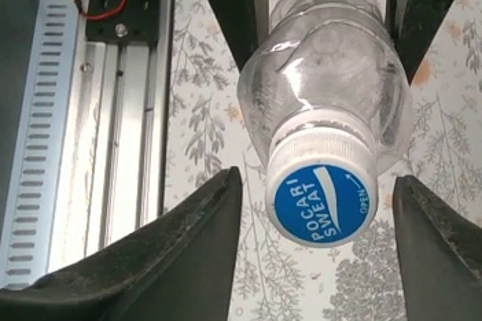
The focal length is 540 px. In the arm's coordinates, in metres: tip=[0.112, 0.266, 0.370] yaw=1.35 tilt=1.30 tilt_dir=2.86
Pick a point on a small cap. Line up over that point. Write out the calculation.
Small cap: pixel (322, 183)
Spot straight below the gripper: (316, 185)
Gap right in the picture ≈ -0.001 m
Gap up in the picture ≈ -0.003 m
Picture right, in the arm's axes = (cos(yaw), sin(yaw)) = (cos(1.35), sin(1.35)) = (0.219, 0.976)
Picture up, in the arm's axes = (-sin(yaw), cos(yaw)) = (-0.976, 0.219)
Move = gap right * picture right + gap up * picture up = -0.001 * (0.219, 0.976) + (-0.003) * (-0.976, 0.219) = (0.003, -0.002) m
Target = tip + move = (0.112, 0.266) + (0.003, -0.002) = (0.115, 0.264) m
Length of the move = sqrt(0.003^2 + (-0.002)^2) = 0.004 m
Lined up before the move (within 0.02 m)? 0.004 < 0.02, so yes
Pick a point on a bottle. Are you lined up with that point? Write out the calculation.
Bottle: pixel (324, 96)
Spot straight below the gripper: (316, 185)
Gap right in the picture ≈ 0.003 m
Gap up in the picture ≈ 0.029 m
Picture right, in the arm's axes = (cos(yaw), sin(yaw)) = (cos(1.35), sin(1.35)) = (0.219, 0.976)
Picture up, in the arm's axes = (-sin(yaw), cos(yaw)) = (-0.976, 0.219)
Move = gap right * picture right + gap up * picture up = 0.003 * (0.219, 0.976) + 0.029 * (-0.976, 0.219) = (-0.028, 0.009) m
Target = tip + move = (0.112, 0.266) + (-0.028, 0.009) = (0.084, 0.275) m
Length of the move = sqrt((-0.028)^2 + 0.009^2) = 0.029 m
Lined up (within 0.02 m)? 0.029 >= 0.02, so no
